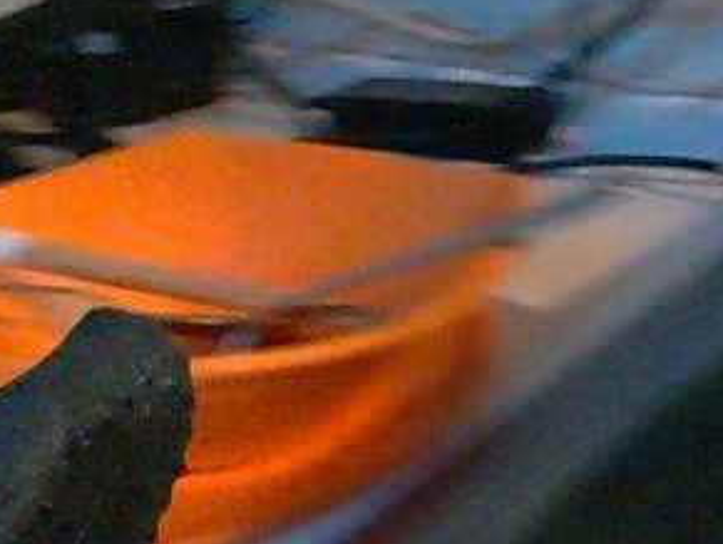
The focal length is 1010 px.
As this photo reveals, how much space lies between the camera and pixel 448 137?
0.543 m

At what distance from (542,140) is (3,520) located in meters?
0.489

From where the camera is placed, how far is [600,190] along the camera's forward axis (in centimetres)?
48.9

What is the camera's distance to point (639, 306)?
371mm

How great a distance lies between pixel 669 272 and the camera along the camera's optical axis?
39.9 centimetres

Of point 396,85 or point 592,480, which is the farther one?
point 396,85

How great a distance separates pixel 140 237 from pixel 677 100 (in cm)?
29.2

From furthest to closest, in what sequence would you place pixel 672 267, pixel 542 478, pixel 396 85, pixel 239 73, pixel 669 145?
1. pixel 239 73
2. pixel 396 85
3. pixel 669 145
4. pixel 672 267
5. pixel 542 478

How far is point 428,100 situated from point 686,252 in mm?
190

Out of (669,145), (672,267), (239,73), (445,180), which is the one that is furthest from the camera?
(239,73)

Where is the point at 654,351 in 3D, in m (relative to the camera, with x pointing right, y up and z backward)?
(0.102, -0.028, -0.339)

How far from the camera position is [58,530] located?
7.1 centimetres

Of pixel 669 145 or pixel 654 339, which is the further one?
pixel 669 145

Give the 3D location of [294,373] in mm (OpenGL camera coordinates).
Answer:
(-14, -22, -216)

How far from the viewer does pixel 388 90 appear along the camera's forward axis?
57.8 centimetres

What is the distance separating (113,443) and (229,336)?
0.219 m

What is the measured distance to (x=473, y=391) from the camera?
0.313 meters

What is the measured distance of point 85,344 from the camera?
3.50 inches

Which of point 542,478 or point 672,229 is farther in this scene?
point 672,229

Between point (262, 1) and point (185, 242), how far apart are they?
0.370 metres

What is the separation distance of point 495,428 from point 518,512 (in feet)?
0.126

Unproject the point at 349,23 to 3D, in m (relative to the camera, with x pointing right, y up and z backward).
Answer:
(-0.007, 0.157, -0.636)

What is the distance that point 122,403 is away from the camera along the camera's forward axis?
81mm
